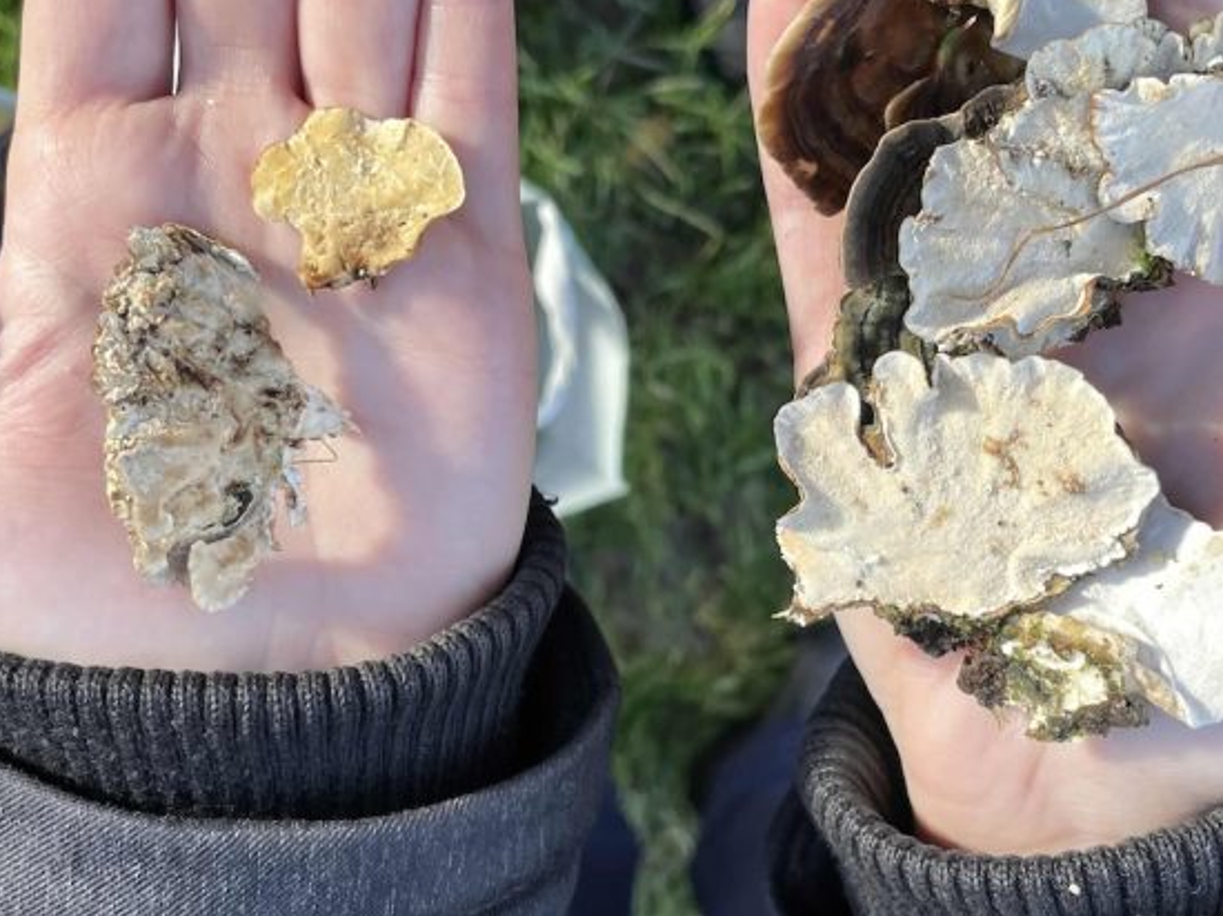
- Any idea how far the black ribbed cuff at x=265, y=712 is from the small yellow fungus piece at x=356, y=192? Measure in metres.
- ~0.071 m
- Planning a pinch grasp: is the small yellow fungus piece at x=356, y=192 narrower than the 0.05 m finger gap?
- yes
